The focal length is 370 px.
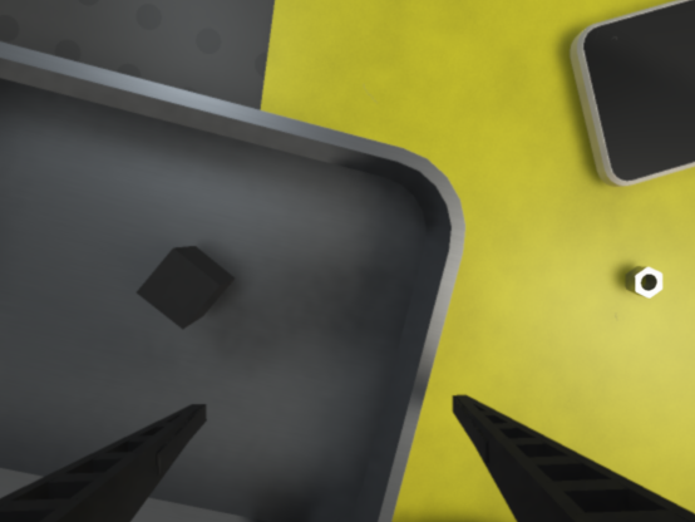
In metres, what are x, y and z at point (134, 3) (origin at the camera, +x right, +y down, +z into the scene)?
(-0.096, -0.116, 0.167)

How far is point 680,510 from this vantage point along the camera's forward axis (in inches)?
2.76

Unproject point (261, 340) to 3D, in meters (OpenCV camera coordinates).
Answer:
(-0.041, 0.038, 0.178)

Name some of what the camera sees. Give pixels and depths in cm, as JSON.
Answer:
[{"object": "tray", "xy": [261, 356], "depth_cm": 17.8}, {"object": "nut", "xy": [650, 284], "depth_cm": 18.2}, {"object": "block", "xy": [185, 285], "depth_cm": 15.1}, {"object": "phone", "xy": [668, 84], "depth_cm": 16.9}]

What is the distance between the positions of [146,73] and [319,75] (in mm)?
79

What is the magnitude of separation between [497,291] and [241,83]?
0.16 meters

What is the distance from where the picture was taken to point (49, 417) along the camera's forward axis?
177 millimetres

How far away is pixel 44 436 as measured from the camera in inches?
7.01

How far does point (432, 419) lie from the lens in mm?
187

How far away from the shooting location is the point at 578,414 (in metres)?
0.19

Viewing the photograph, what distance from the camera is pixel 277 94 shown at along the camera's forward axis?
172mm

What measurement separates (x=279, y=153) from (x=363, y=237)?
0.06m

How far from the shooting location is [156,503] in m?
0.18

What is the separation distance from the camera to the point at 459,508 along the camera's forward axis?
0.626 ft

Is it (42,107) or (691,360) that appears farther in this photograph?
(691,360)

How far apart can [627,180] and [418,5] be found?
12.7 centimetres
